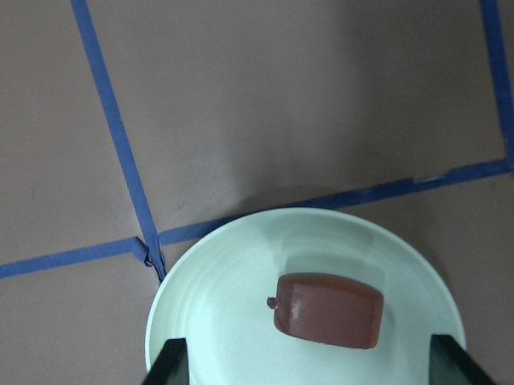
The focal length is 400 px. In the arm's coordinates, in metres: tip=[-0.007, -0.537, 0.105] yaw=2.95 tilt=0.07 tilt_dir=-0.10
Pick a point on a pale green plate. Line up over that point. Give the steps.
Pale green plate: pixel (247, 365)
Going straight down, the gripper lands at: (305, 298)
Error right in the image ≈ -0.040 m
Error up in the image ≈ -0.063 m
Image right, in the arm's axes = (cos(yaw), sin(yaw)) = (cos(2.95), sin(2.95)) = (-0.982, 0.190)
Image up, in the arm's axes = (-sin(yaw), cos(yaw)) = (-0.190, -0.982)
Move = error right × image right + error up × image up = -0.040 × (-0.982, 0.190) + (-0.063) × (-0.190, -0.982) = (0.051, 0.054) m
New position = tip + move = (-0.007, -0.537) + (0.051, 0.054) = (0.044, -0.483) m
Distance to move = √(0.051² + 0.054²) = 0.074 m
Lined up already (within 0.02 m)? 0.074 ≥ 0.02, so no
